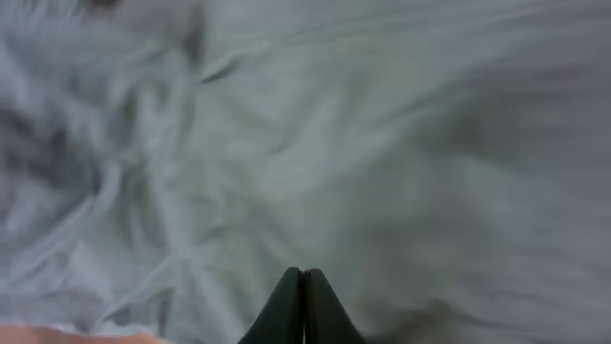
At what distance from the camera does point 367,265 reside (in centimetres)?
20.1

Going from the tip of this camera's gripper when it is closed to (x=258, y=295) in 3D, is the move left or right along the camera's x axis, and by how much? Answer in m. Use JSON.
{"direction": "left", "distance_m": 0.034}

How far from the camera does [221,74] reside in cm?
24.5

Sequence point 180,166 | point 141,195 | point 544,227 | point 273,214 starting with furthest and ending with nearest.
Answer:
point 141,195 → point 180,166 → point 273,214 → point 544,227

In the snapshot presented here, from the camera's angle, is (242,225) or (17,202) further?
(17,202)

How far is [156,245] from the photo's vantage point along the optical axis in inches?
11.00

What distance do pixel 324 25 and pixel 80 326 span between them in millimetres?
354

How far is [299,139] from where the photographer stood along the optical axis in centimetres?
21.9

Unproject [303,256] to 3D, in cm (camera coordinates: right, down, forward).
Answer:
(0.0, 6.1, 21.9)

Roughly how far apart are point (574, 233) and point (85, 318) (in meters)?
0.396

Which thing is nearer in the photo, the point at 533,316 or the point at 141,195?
the point at 533,316

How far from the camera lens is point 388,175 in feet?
0.637

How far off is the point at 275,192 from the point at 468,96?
138mm

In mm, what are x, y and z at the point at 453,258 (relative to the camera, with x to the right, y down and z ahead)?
(88, 51, 180)

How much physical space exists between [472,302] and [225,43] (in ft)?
0.805

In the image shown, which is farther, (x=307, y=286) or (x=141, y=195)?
(x=141, y=195)

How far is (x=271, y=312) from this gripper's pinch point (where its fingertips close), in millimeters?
31

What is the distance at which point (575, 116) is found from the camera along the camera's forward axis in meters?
0.156

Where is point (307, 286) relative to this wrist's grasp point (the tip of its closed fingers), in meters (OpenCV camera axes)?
(0.002, -0.006, -0.016)

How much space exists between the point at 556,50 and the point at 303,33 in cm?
14.6

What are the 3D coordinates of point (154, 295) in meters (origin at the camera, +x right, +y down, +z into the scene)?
(-0.135, 0.114, 0.281)

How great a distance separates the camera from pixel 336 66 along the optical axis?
20.7 centimetres

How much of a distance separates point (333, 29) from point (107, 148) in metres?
0.241

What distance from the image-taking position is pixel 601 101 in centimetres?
15.1

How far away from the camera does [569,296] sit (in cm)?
15.8

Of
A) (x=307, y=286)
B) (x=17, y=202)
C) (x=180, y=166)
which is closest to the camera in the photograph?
(x=307, y=286)

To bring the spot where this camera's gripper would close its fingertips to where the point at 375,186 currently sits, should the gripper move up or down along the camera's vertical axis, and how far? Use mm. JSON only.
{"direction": "up", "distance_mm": 25}
